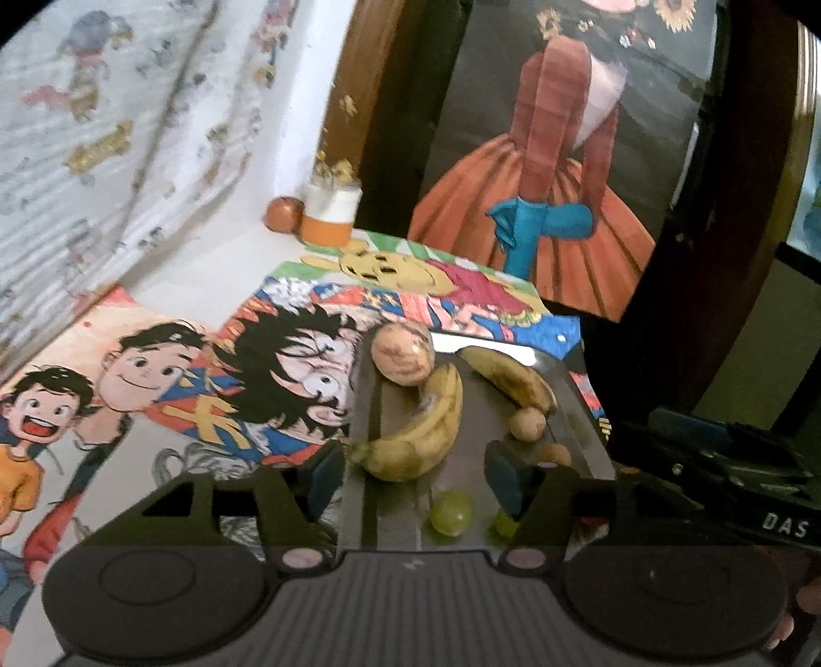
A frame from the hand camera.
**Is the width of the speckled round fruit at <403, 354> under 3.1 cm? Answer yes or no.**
No.

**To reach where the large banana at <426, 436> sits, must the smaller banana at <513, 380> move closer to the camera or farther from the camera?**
closer

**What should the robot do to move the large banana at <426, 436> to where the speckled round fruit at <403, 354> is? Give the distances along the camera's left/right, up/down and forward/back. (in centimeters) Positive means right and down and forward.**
(-1.6, -4.9, +6.7)

